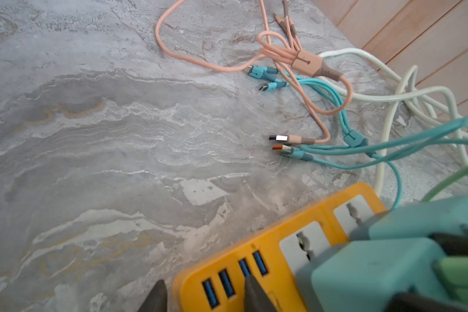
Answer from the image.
the orange power strip fingertip range:
0.6 cm
